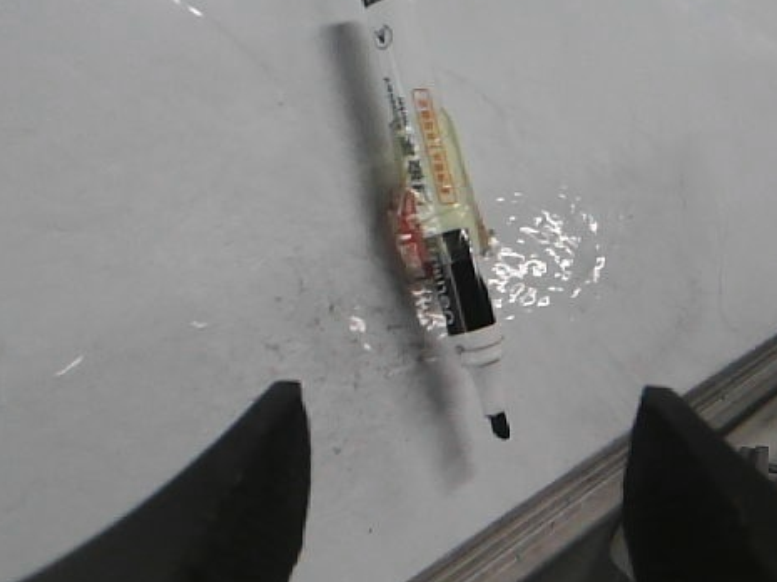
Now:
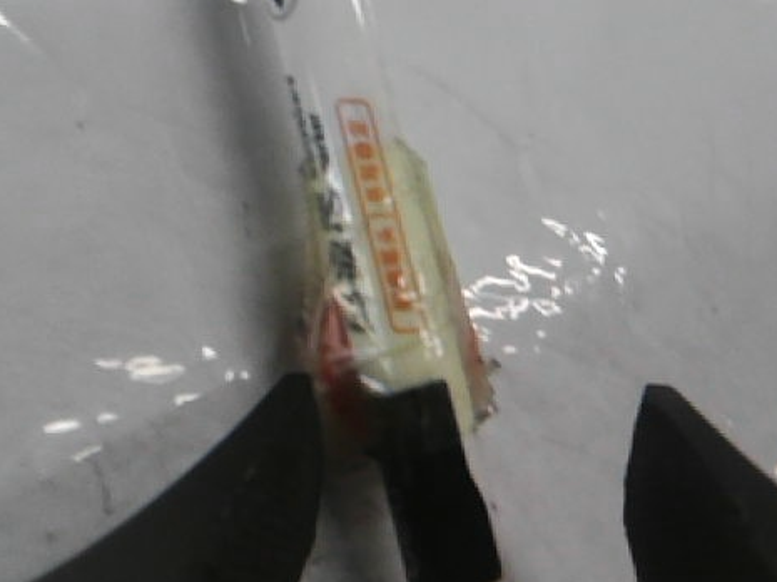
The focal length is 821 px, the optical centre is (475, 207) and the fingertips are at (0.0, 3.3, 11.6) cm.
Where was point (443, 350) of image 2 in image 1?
[465, 214]
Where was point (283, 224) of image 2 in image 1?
[377, 155]
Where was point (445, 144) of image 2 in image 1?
[462, 113]
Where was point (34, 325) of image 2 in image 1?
[267, 201]
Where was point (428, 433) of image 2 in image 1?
[458, 252]
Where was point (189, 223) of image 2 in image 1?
[331, 154]
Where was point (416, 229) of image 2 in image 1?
[452, 154]
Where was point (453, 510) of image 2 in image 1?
[471, 288]
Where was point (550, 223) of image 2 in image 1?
[525, 160]
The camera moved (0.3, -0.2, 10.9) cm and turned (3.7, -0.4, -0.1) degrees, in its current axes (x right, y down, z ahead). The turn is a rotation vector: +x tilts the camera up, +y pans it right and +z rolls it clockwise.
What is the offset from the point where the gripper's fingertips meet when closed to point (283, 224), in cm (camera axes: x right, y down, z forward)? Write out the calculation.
Same point in image 1: (377, 155)
Lens distortion: small
With the camera's turn undone = (377, 155) rotated by (-3.7, 0.4, 0.1) degrees = (383, 208)
Parallax in x = 383 - 283 = 100 px
Pixels from centre = 383 - 475 = -92 px
Depth = (focal length * move right - pixels from centre * move ahead) / parallax = (821 * 0.3 - (-92) * 10.9) / 100 = (246.3 - (-1002.8)) / 100 = 1249.1 / 100 = 12.5 cm
Right of the camera = (x - centre x) * depth / focal length = (283 - 475) * 12.5 / 821 = -2.9 cm
Down from the camera = (y - centre y) * depth / focal length = (224 - 207) * 12.5 / 821 = 0.3 cm
Offset = (right, down, depth) - fingertips = (-2.9, 0.3, 12.5) - (0.0, 3.3, 11.6) = (-2.9, -3.0, 0.9) cm
Between the fingers? no
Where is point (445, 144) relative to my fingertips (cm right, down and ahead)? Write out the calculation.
Same point in image 1: (462, 113)
Lens distortion: small, but the shift is too small to rely on once the turn is undone
Depth: about 16.0 cm
Right of the camera = (x - centre x) * depth / focal length = (445 - 475) * 16.0 / 821 = -0.6 cm
Down from the camera = (y - centre y) * depth / focal length = (144 - 207) * 16.0 / 821 = -1.2 cm
Offset = (right, down, depth) - fingertips = (-0.6, -1.2, 16.0) - (0.0, 3.3, 11.6) = (-0.6, -4.5, 4.4) cm
Between the fingers? no
